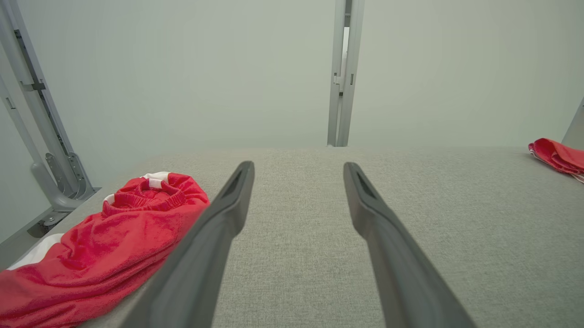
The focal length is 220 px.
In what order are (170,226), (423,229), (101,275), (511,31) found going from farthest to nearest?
(511,31)
(423,229)
(170,226)
(101,275)

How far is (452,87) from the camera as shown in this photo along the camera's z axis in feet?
2.522

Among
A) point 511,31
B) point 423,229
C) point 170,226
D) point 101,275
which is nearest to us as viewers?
point 101,275

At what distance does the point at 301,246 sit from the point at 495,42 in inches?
36.82

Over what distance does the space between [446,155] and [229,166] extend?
0.464m

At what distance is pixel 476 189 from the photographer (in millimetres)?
351

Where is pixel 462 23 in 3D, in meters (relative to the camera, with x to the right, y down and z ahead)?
(0.539, -0.421, 0.681)

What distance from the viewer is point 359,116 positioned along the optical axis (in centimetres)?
80.8

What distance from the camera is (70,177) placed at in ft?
2.865

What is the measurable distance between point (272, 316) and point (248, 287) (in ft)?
0.120

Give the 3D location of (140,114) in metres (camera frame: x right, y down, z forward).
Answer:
(-0.551, -0.151, 0.796)

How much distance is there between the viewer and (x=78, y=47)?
69.0 centimetres

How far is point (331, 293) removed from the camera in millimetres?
215

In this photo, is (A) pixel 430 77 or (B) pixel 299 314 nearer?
(B) pixel 299 314

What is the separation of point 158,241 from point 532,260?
1.352 ft

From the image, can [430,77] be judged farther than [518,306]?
Yes

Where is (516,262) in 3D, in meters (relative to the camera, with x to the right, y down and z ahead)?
(0.251, 0.120, 0.235)

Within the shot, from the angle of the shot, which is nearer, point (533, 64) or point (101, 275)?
point (101, 275)

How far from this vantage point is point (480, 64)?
73.6 cm

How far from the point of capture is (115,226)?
9.44 inches

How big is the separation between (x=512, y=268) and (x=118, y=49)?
41.03 inches

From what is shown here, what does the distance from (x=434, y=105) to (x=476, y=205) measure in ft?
1.960

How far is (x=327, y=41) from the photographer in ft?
2.332
